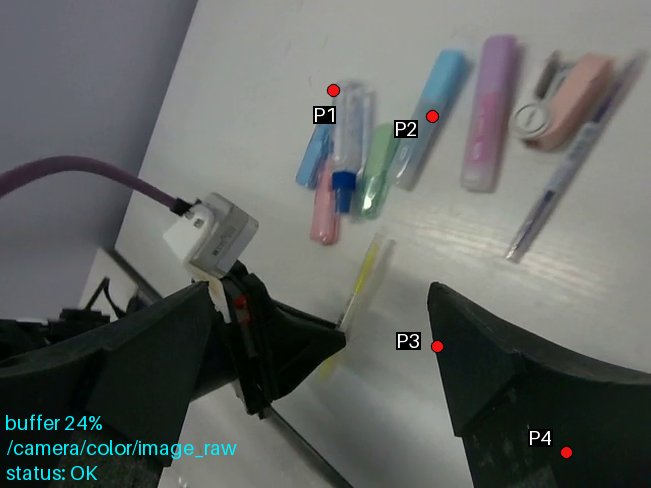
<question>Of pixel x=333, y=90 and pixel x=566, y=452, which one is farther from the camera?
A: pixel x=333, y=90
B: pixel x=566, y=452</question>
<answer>A</answer>
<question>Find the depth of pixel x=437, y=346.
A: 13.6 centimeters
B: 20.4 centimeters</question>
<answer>A</answer>
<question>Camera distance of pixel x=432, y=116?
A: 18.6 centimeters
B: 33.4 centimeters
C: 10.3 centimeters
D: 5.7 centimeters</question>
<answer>B</answer>
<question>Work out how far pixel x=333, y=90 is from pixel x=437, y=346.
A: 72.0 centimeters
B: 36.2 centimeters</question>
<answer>B</answer>
